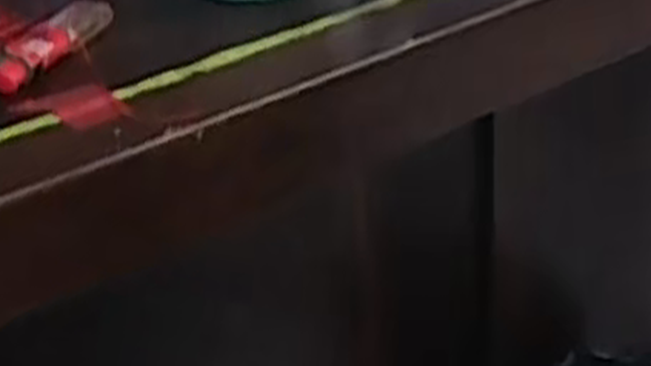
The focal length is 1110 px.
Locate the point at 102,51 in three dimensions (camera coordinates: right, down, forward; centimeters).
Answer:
(-10.1, -5.9, 49.5)

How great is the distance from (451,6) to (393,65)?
0.311 ft

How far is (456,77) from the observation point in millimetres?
476

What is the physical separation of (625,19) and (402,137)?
0.13m

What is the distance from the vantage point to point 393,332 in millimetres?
774

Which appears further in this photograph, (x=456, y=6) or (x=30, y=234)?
(x=456, y=6)

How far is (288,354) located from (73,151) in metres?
0.36

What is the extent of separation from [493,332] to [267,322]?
0.22 meters

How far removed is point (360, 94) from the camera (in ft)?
1.48

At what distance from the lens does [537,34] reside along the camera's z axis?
0.49 m

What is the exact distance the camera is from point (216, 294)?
66.8cm

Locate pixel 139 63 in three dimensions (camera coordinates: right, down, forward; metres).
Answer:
(-0.085, -0.055, 0.505)

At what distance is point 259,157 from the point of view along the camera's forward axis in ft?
1.40

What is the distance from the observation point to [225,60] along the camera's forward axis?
0.45 metres

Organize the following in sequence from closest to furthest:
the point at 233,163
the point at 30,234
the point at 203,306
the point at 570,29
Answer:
the point at 30,234 < the point at 233,163 < the point at 570,29 < the point at 203,306

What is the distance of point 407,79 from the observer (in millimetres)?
459

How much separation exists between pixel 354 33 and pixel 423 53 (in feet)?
0.13

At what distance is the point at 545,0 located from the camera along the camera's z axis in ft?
1.61

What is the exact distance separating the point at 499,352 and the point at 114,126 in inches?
20.27

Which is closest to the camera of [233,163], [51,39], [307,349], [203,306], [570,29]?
[233,163]

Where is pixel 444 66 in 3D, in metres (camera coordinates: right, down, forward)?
(0.049, -0.048, 0.468)

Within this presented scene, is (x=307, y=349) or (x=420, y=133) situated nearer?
(x=420, y=133)

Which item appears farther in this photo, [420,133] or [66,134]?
[420,133]
